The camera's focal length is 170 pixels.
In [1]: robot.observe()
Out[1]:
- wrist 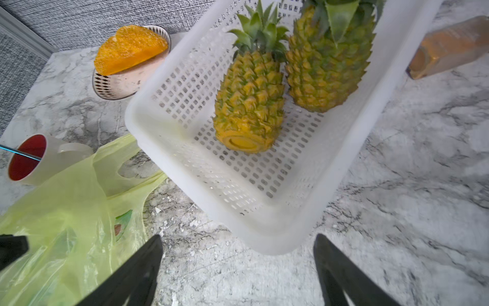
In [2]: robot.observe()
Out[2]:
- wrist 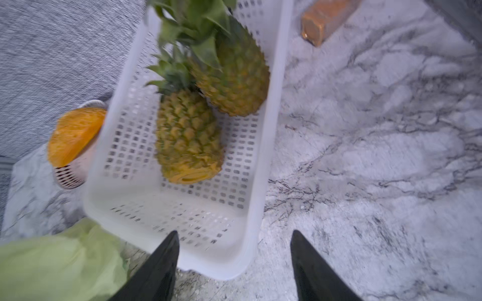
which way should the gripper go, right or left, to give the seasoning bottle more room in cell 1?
left
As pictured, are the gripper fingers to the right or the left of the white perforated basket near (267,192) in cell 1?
left
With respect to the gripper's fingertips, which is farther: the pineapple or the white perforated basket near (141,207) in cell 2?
the white perforated basket
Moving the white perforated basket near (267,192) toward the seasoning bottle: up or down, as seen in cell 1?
up
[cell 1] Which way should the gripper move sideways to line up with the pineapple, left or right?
right
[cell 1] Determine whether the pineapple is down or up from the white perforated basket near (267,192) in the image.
up
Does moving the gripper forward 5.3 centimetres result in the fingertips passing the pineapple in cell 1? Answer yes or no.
no
